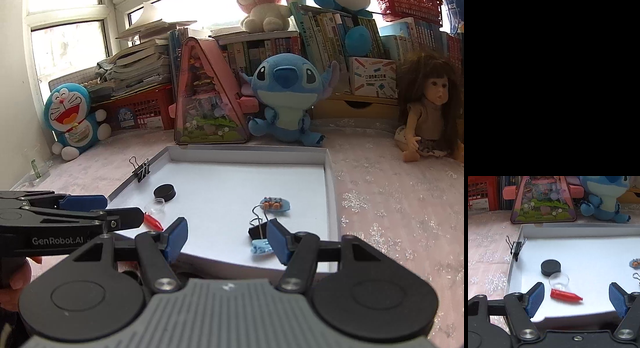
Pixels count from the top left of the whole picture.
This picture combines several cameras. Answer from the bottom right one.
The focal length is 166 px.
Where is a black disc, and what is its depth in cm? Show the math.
Location: (550, 268)
Edges: (541, 271), (560, 263)
Apparent span = sqrt((560 - 541)^2 + (271 - 263)^2) = 21 px
Physical span ≈ 3.4 cm
Depth = focal length * physical span / apparent span = 166 * 3.4 / 21 = 26.9 cm
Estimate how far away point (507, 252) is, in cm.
30.7
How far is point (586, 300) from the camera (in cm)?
22.8
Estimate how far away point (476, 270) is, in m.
0.251
